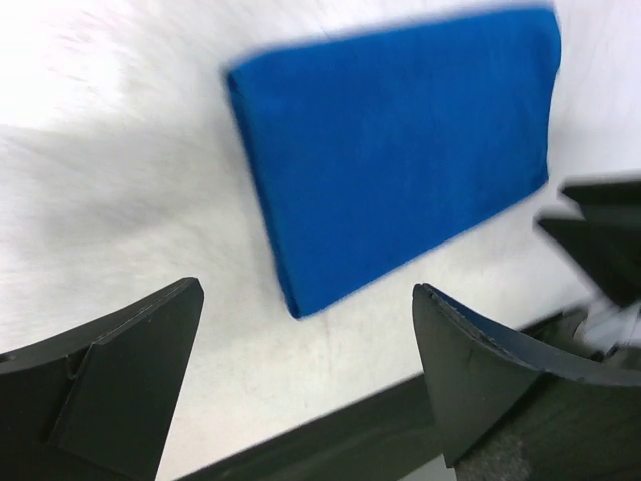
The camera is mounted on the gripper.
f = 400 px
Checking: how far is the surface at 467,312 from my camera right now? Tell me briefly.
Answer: The camera is separated from the surface at 467,312 by 0.109 meters.
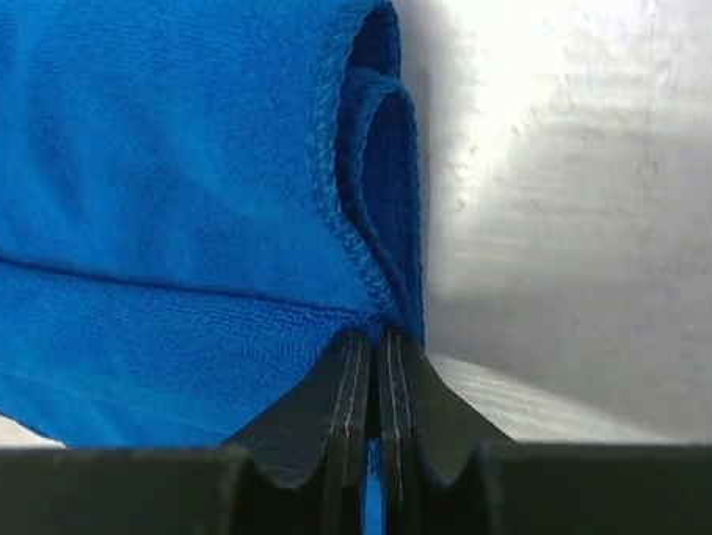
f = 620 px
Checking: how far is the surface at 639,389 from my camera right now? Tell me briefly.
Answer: The camera is separated from the surface at 639,389 by 0.130 meters.
